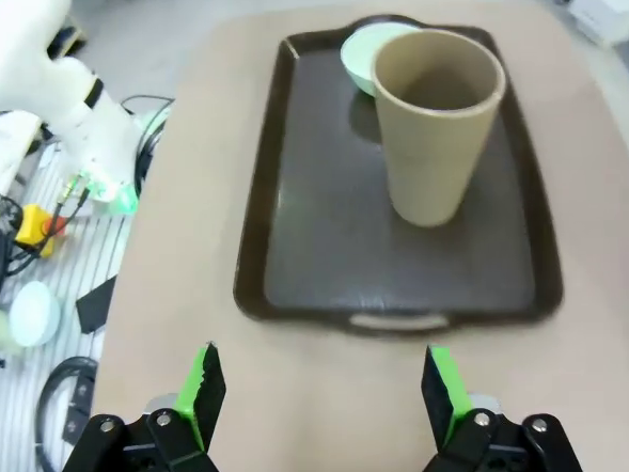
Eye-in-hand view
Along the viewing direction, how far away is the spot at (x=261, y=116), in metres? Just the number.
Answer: 0.460
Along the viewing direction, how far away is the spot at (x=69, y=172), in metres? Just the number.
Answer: 0.594
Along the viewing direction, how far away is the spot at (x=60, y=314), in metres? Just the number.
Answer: 0.551
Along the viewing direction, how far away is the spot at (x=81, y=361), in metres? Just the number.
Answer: 0.499
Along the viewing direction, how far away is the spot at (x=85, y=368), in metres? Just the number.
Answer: 0.491
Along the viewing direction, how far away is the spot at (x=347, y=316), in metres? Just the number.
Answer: 0.328
